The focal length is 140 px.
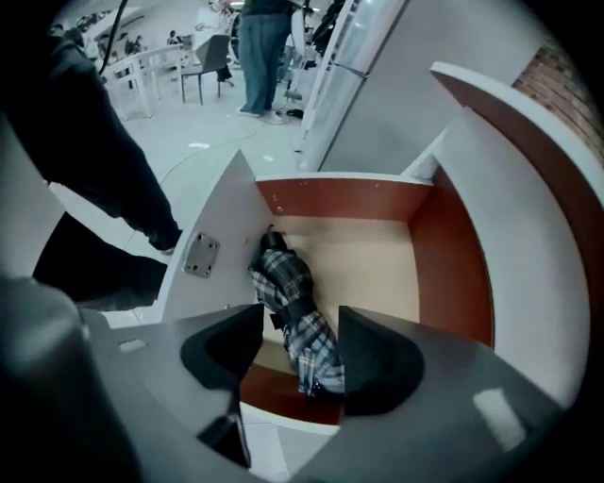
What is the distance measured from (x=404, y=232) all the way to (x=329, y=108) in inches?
19.17

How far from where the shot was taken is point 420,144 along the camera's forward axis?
424 mm

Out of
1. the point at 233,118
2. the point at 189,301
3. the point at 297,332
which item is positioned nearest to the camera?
the point at 189,301

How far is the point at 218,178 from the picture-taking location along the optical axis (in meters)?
0.162

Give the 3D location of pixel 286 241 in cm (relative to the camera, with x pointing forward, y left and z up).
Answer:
(26.9, 2.6, -1.1)

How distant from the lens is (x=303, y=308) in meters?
0.182

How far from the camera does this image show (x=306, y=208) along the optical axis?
0.263m

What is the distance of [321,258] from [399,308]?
0.160 meters

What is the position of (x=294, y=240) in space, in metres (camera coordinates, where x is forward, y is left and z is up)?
(0.268, 0.010, -0.009)

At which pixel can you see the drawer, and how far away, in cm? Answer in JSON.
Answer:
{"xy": [341, 197], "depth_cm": 22.3}

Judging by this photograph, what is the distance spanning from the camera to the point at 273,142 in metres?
1.186

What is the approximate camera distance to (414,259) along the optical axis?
21.4cm

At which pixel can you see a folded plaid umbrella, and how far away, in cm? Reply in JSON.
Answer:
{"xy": [292, 312], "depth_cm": 17.6}

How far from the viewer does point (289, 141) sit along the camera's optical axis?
1195 millimetres

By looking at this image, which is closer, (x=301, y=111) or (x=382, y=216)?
(x=382, y=216)

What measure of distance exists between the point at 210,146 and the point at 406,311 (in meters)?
1.710

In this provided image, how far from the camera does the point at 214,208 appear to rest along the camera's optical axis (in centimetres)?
16.0

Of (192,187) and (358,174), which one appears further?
(192,187)

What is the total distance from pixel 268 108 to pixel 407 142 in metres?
1.760
